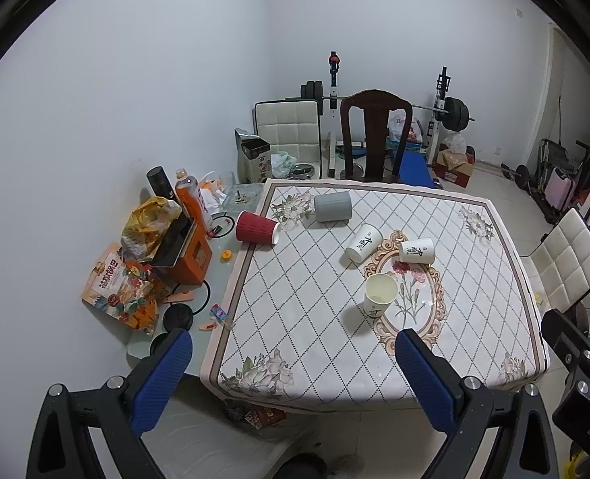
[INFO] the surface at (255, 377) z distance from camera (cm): 45.7
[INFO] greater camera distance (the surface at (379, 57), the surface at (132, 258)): surface at (379, 57)
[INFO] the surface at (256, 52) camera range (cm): 132.6
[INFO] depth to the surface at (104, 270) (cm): 45.6
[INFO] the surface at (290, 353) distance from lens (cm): 49.0
